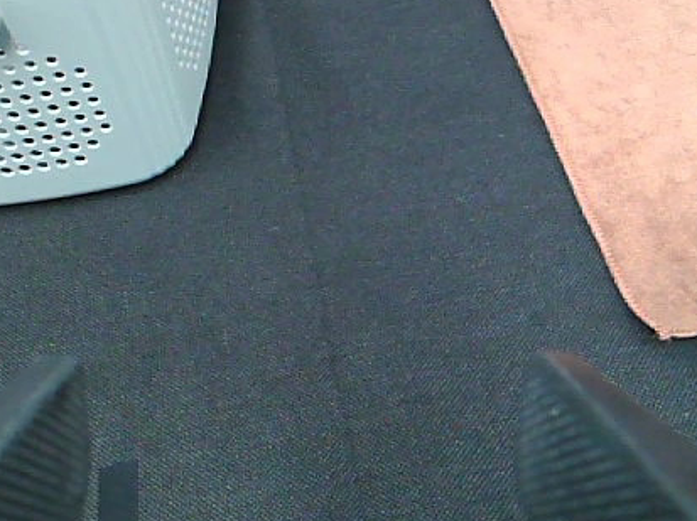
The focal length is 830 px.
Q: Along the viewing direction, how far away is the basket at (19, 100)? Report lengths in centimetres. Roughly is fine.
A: approximately 39cm
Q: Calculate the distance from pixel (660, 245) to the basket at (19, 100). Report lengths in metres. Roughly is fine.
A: approximately 0.32m
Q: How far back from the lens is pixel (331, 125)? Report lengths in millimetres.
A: approximately 478mm
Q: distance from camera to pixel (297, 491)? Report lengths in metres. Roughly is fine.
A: approximately 0.36m
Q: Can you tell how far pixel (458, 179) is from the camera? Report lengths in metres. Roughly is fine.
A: approximately 0.45m
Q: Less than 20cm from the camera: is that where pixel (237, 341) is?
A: no
